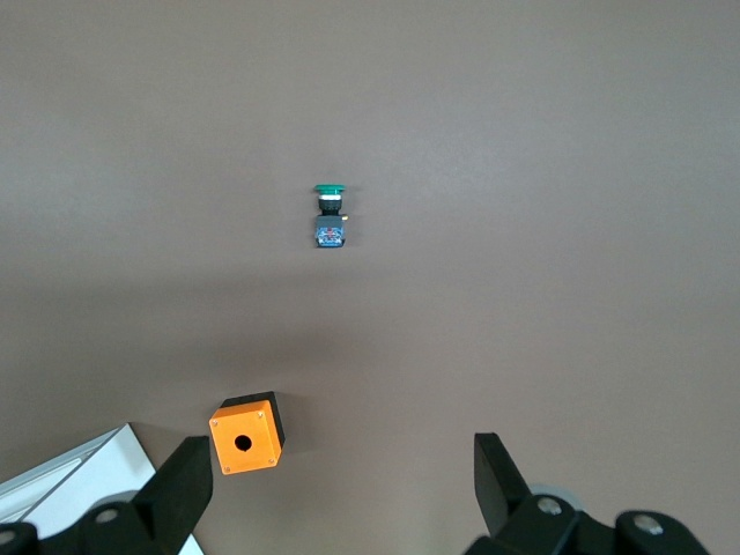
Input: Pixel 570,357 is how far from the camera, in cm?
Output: 62
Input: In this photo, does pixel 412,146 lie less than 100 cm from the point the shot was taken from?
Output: Yes.
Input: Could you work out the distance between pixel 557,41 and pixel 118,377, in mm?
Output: 732
